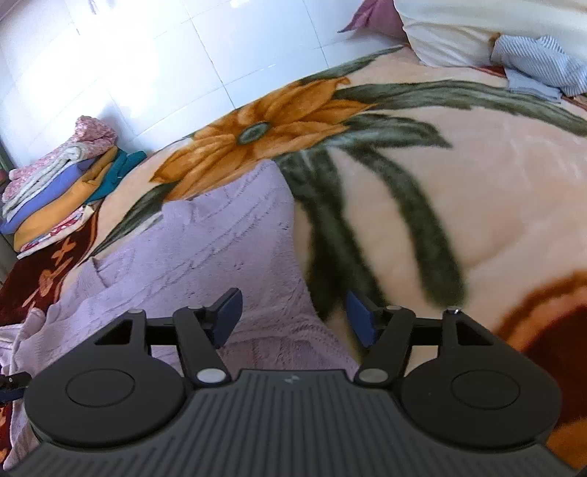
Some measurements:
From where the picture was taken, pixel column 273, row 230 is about 21.2 cm away.
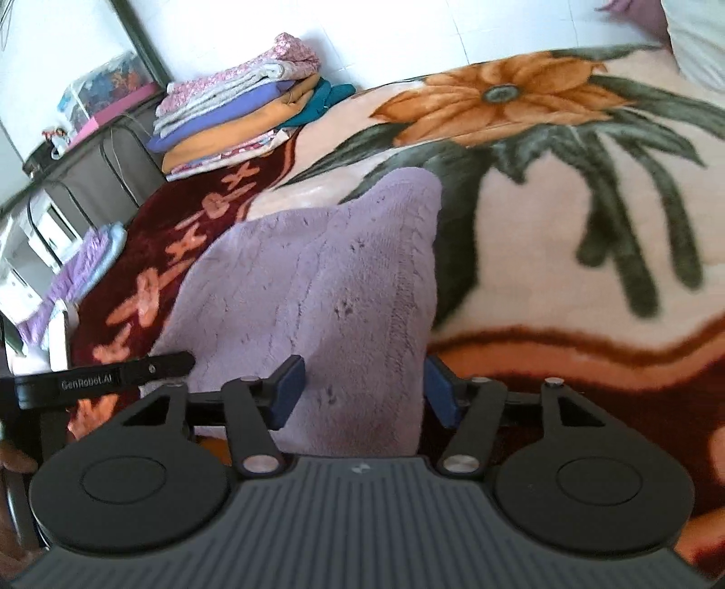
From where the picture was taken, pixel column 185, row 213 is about 65.8 cm away.
